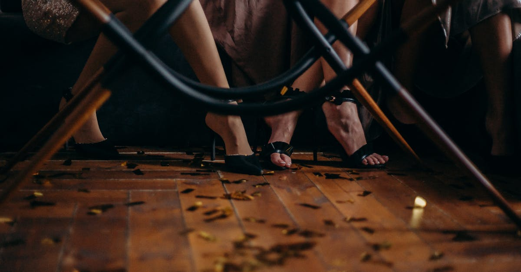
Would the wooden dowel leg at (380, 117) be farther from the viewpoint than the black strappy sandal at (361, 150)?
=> No
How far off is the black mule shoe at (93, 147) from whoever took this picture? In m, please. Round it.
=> 1.97
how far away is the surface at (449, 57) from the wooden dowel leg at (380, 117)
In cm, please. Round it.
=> 45
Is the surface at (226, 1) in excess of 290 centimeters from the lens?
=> No
